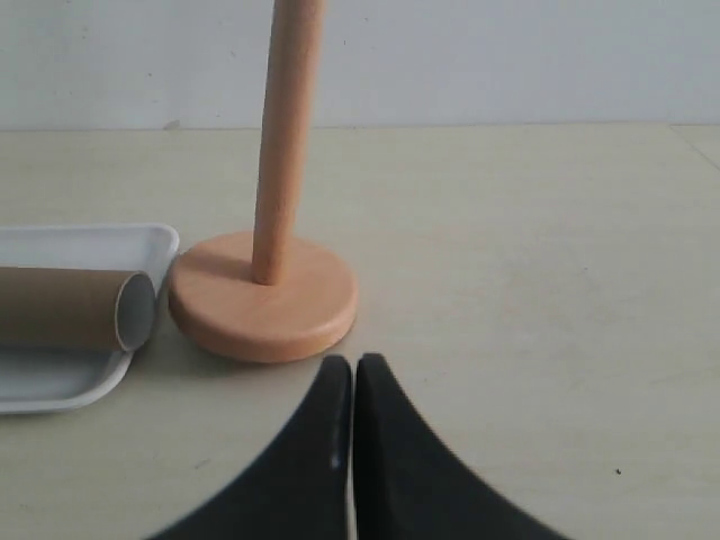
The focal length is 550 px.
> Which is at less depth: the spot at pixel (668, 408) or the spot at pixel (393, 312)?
the spot at pixel (668, 408)
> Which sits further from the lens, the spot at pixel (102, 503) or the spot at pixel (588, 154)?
the spot at pixel (588, 154)
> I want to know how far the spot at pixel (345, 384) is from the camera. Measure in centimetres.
10.1 cm
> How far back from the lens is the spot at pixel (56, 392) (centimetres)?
34.1 cm
